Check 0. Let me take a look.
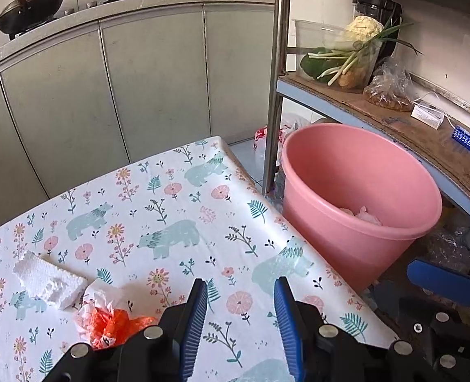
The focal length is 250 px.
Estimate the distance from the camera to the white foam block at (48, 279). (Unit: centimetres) approximately 19.2 cm
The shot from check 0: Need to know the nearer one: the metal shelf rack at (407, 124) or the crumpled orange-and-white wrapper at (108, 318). the crumpled orange-and-white wrapper
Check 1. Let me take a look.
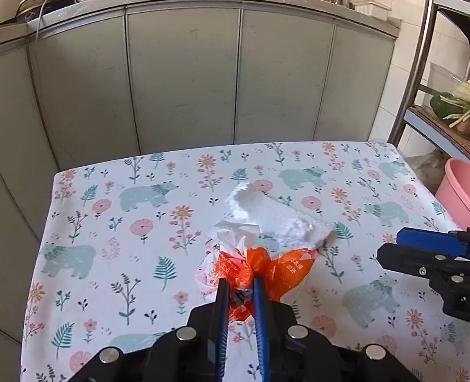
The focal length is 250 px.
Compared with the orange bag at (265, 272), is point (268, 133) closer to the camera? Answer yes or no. no
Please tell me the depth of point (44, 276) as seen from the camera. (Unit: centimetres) approximately 16.7 cm
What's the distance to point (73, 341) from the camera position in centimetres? approximately 13.4 cm
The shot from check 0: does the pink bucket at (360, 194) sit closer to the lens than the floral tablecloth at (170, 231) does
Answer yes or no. no
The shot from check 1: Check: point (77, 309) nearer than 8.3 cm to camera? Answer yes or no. no
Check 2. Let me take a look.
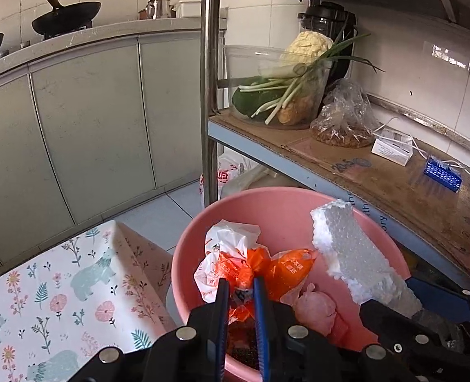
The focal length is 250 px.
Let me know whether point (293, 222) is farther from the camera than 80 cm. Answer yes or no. no
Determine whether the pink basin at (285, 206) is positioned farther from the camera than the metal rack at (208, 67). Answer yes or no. no
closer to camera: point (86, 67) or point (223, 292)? point (223, 292)
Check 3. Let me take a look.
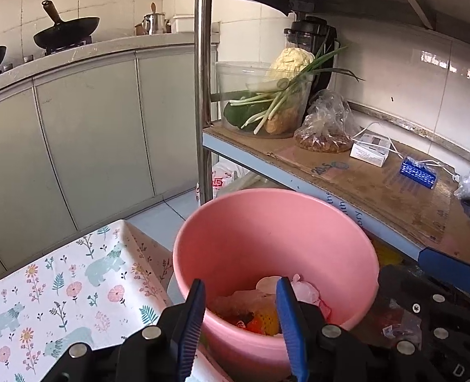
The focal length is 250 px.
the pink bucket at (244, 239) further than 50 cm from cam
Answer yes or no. no
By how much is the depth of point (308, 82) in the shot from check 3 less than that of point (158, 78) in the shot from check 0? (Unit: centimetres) 38.8 cm
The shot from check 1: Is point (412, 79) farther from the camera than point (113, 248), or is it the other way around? point (412, 79)
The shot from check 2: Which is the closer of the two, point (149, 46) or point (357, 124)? point (357, 124)
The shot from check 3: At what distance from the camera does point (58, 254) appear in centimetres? approximately 26.3 cm
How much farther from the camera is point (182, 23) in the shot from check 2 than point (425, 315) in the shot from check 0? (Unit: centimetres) 71.0 cm
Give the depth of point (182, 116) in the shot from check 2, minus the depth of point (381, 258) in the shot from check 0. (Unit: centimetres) 76.6 cm
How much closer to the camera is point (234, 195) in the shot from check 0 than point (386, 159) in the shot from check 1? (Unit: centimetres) 5.9 cm
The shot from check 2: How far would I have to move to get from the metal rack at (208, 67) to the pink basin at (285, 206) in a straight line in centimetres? approximately 35.2 cm
